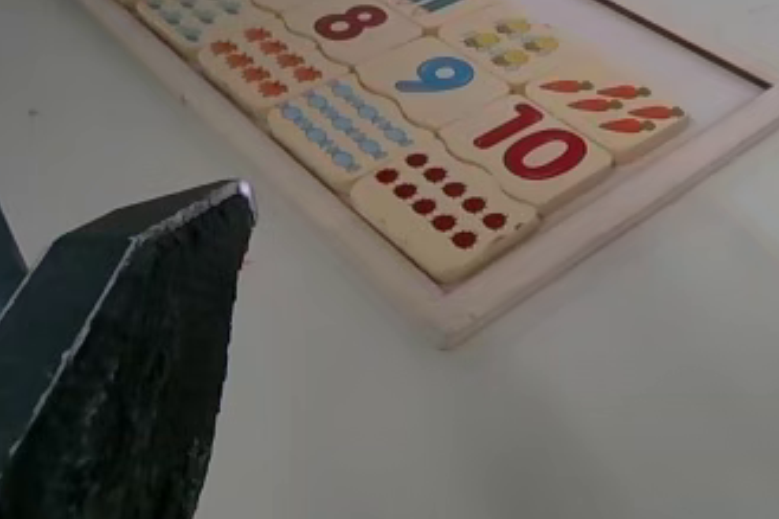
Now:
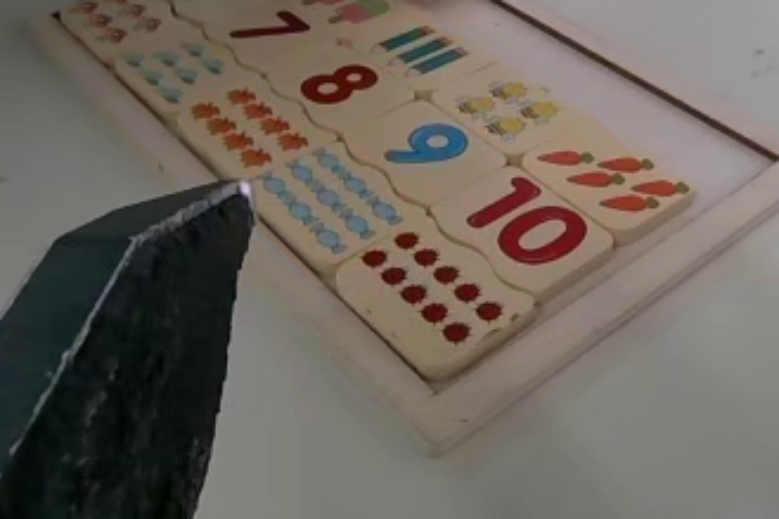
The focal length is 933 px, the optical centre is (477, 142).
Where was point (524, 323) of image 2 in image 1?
[528, 231]
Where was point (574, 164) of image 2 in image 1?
[574, 92]
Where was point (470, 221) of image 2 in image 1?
[476, 143]
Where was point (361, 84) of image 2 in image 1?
[371, 22]
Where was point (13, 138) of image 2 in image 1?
[42, 76]
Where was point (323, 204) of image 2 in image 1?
[337, 130]
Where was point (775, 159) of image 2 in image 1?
[766, 87]
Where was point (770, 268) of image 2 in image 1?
[760, 184]
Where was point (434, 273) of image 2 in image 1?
[443, 188]
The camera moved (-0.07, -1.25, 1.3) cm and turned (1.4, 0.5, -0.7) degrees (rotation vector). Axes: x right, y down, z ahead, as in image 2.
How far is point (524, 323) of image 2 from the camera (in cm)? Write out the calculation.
Match in image 1: (528, 231)
Lens distortion: small
Corrected for the turn = (528, 231) rotated by (-1.4, -0.5, 0.7) degrees = (519, 255)
Parallax in y = 255 - 323 = -68 px
Pixels from centre = 255 - 142 = 113 px
Depth = (focal length * move down - pixels from centre * move ahead) / parallax = (933 * (-1.25) - 113 * 1.3) / (-68) = (-1166.25 - 146.9) / (-68) = -1313.15 / (-68) = 19.3 cm
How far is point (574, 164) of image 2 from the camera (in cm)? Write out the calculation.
Match in image 1: (574, 92)
Lens distortion: small
Corrected for the turn = (574, 92) rotated by (-1.4, -0.5, 0.7) degrees = (566, 116)
Parallax in y = 116 - 164 = -48 px
Pixels from centre = 116 - 142 = -26 px
Depth = (focal length * move down - pixels from centre * move ahead) / parallax = (933 * (-1.25) - (-26) * 1.3) / (-48) = (-1166.25 - (-33.8)) / (-48) = -1132.45 / (-48) = 23.6 cm
